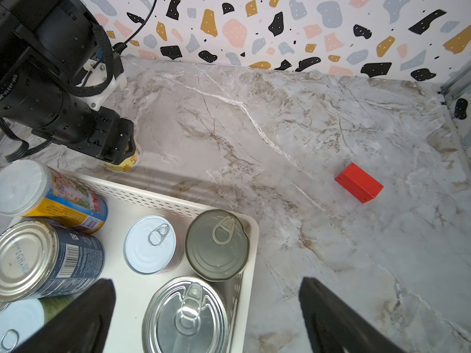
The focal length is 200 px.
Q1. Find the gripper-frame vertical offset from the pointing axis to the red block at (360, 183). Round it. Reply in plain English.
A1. The up/down move of the end effector in its own frame that lines it up with the red block at (360, 183) is 7 centimeters down.

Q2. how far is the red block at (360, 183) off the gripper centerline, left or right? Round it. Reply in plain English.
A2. I need to move sideways to line up with the red block at (360, 183), and the move is 25 centimeters to the right.

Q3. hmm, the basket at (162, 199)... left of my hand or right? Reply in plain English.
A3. From the hand's current position, the basket at (162, 199) is to the left.

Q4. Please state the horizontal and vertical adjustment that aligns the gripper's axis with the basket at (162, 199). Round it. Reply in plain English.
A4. To line the gripper up with the basket at (162, 199) in its own frame, it should move 7 centimeters to the left and 7 centimeters down.

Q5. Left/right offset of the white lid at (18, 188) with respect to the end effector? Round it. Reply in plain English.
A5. The lateral move that lines the hand up with the white lid at (18, 188) is 22 centimeters to the left.

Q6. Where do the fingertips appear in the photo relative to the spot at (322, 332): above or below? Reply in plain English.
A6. In the photo, the fingertips are above the spot at (322, 332).

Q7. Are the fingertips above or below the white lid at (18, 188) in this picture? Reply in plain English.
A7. The fingertips appear below the white lid at (18, 188) in the picture.

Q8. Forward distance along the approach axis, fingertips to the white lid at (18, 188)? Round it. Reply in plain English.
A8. Only counting the approach direction, the white lid at (18, 188) is forward of the fingertip plane by 14 centimeters.

